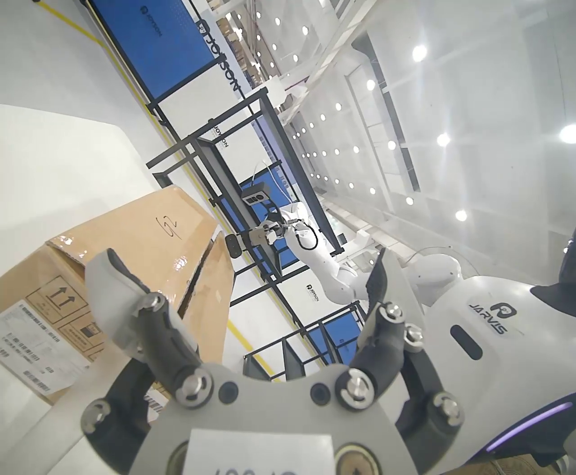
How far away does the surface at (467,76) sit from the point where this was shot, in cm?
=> 314.8 cm
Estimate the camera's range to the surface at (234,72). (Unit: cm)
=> 266.9 cm
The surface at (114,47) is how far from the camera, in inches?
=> 92.7 in
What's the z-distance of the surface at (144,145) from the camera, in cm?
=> 209.8 cm
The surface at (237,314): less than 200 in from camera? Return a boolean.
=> True
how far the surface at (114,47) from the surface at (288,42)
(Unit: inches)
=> 155.7 in
